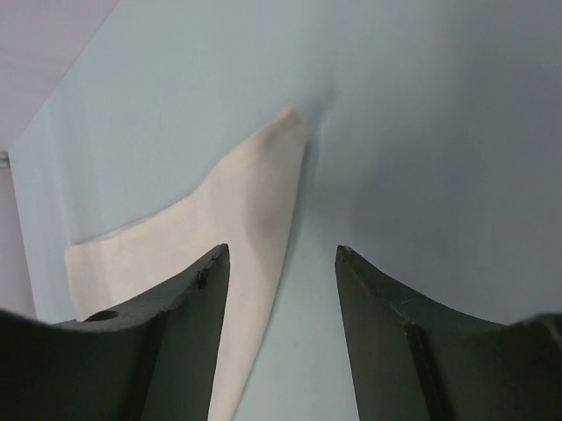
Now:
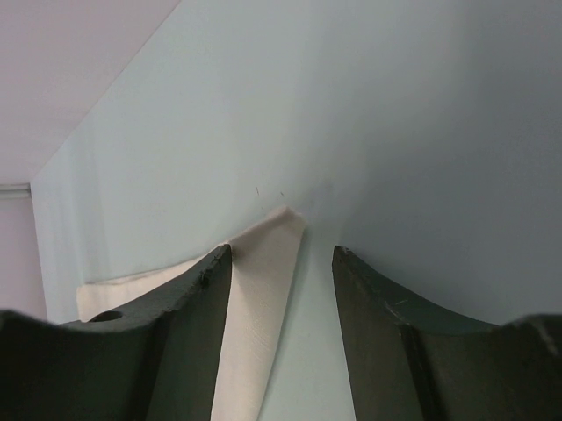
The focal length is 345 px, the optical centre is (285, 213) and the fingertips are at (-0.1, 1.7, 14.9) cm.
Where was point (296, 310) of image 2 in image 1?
[296, 242]
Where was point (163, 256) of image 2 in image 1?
[159, 199]
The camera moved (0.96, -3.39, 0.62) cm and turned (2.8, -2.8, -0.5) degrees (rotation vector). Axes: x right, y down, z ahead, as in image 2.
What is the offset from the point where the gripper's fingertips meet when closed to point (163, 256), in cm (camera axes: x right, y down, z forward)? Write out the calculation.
Match in image 1: (159, 199)
Lens distortion: small
Without the rotation = (159, 199) rotated by (-2.8, 2.8, 0.5) degrees = (178, 215)
Shift in y = 215 - 256 = -41 px
Pixels from centre = 215 - 213 = 2 px
Depth = (focal length * move down - pixels from centre * move ahead) / shift = (345 * (-3.39) - 2 * 0.62) / (-41) = (-1169.55 - 1.24) / (-41) = -1170.79 / (-41) = 28.6 cm
Right of the camera = (x - centre x) * depth / focal length = (163 - 285) * 28.6 / 345 = -10.1 cm
Down from the camera = (y - centre y) * depth / focal length = (256 - 213) * 28.6 / 345 = 3.6 cm
Offset = (right, down, depth) - fingertips = (-10.1, 3.6, 28.6) - (-0.1, 1.7, 14.9) = (-10.0, 1.9, 13.7) cm
Would closing now pinch that exact spot? no
